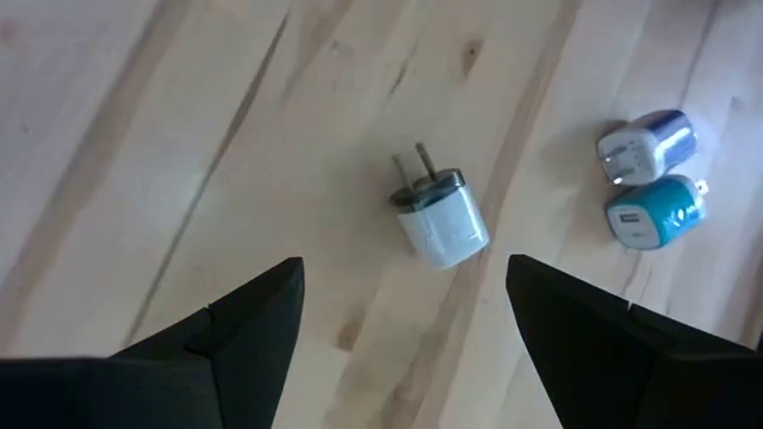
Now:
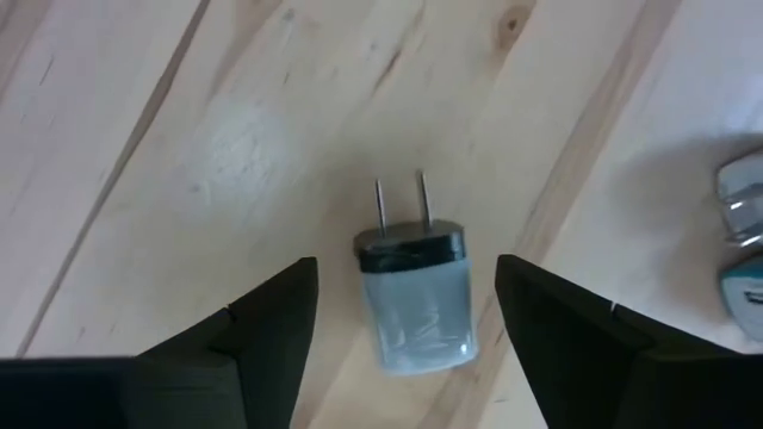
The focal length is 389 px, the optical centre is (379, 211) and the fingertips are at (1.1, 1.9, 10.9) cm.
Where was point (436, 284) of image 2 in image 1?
[452, 205]
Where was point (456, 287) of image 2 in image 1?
[464, 203]
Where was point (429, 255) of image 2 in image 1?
[448, 187]
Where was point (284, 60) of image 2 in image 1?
[332, 75]
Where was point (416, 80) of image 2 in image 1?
[416, 88]
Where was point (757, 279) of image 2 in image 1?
[626, 206]
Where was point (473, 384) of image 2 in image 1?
[466, 290]
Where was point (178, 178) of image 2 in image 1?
[263, 159]
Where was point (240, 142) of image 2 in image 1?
[303, 134]
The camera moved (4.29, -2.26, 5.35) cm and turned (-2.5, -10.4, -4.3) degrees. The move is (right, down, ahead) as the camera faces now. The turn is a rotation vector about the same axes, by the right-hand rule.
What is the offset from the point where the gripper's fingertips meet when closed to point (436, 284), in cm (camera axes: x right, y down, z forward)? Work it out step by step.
In image 1: (452, 205)
Lens distortion: small
With the camera's turn undone = (452, 205) rotated by (2.5, 10.4, 4.3) degrees = (530, 196)
Shift in x = 530 - 436 = 94 px
Pixels from centre = 530 - 379 = 151 px
Depth = (focal length * move right - pixels from centre * move ahead) / shift = (389 * 4.29 - 151 * 5.35) / 94 = (1668.81 - 807.85) / 94 = 860.96 / 94 = 9.2 cm
Right of the camera = (x - centre x) * depth / focal length = (436 - 379) * 9.2 / 389 = 1.3 cm
Down from the camera = (y - centre y) * depth / focal length = (284 - 211) * 9.2 / 389 = 1.7 cm
From the fingertips = (right, down, depth) - fingertips = (1.3, 1.7, 9.2) - (1.1, 1.9, 10.9) = (0.2, -0.2, -1.7) cm
Would the fingertips close on that exact spot? yes
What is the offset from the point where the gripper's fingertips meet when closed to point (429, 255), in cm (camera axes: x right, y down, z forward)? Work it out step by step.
In image 1: (448, 187)
Lens distortion: small
With the camera's turn undone = (448, 187) rotated by (2.5, 10.4, 4.3) degrees = (527, 176)
Shift in x = 527 - 429 = 98 px
Pixels from centre = 527 - 379 = 148 px
Depth = (focal length * move right - pixels from centre * move ahead) / shift = (389 * 4.29 - 148 * 5.35) / 98 = (1668.81 - 791.8) / 98 = 877.01 / 98 = 8.9 cm
Right of the camera = (x - centre x) * depth / focal length = (429 - 379) * 8.9 / 389 = 1.1 cm
Down from the camera = (y - centre y) * depth / focal length = (255 - 211) * 8.9 / 389 = 1.0 cm
From the fingertips = (right, down, depth) - fingertips = (1.1, 1.0, 8.9) - (1.1, 1.9, 10.9) = (0.0, -0.9, -2.0) cm
Would the fingertips close on that exact spot? maybe
